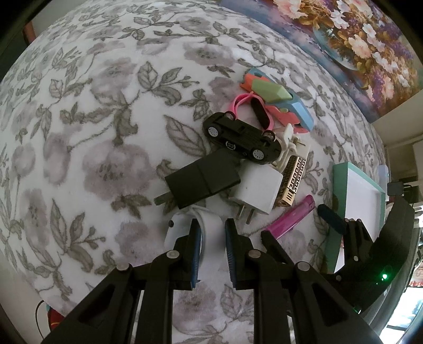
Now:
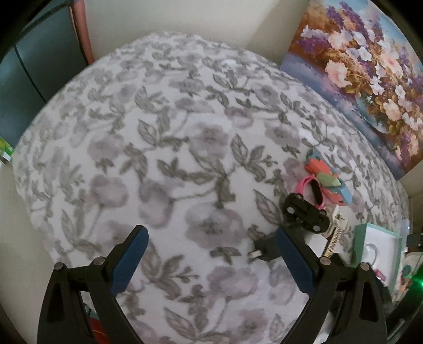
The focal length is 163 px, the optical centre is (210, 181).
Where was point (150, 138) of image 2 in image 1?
[57, 92]
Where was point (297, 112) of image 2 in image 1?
[234, 37]
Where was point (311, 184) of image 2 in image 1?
[251, 105]
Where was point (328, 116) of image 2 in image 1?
[277, 44]
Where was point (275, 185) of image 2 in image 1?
[196, 107]
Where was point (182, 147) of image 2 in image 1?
[84, 90]
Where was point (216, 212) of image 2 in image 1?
[114, 151]
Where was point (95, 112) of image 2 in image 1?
[20, 90]
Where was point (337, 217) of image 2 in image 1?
[293, 142]
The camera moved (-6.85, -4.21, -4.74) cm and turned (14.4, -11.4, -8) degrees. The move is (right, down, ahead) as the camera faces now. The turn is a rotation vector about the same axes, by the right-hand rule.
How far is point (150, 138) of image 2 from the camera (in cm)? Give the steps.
In image 1: (57, 92)
Lens distortion: too large to triangulate
Depth ≈ 22.8 cm
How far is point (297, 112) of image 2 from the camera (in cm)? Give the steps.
In image 1: (234, 37)
Lens distortion: too large to triangulate
Depth ≈ 28.8 cm
